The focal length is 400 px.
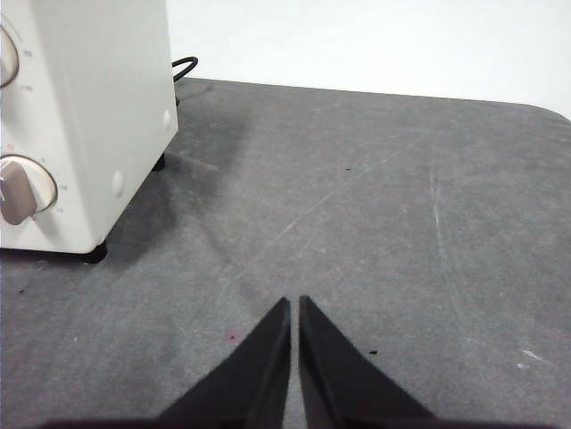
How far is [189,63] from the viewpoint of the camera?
630 millimetres

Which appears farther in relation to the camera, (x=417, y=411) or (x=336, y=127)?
(x=336, y=127)

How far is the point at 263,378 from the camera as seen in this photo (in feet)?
0.251

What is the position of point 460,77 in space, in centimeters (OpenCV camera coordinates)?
(27.4, -22.1, 65.9)

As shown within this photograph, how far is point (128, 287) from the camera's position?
0.277 m

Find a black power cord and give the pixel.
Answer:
(194, 62)

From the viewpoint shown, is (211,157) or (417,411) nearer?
(417,411)

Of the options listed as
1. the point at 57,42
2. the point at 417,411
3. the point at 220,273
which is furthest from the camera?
the point at 220,273

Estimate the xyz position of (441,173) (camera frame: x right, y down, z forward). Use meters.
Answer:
(0.166, -0.044, 0.452)

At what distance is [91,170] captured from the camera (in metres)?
0.244

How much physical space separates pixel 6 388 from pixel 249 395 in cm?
20.9

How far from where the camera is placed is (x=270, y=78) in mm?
673

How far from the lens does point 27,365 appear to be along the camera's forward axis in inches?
8.79

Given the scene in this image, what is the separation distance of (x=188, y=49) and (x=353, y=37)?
0.264m

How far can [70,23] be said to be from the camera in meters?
0.208

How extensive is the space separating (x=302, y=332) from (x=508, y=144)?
53.3 cm

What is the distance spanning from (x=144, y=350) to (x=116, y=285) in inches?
2.40

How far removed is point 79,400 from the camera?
0.210 metres
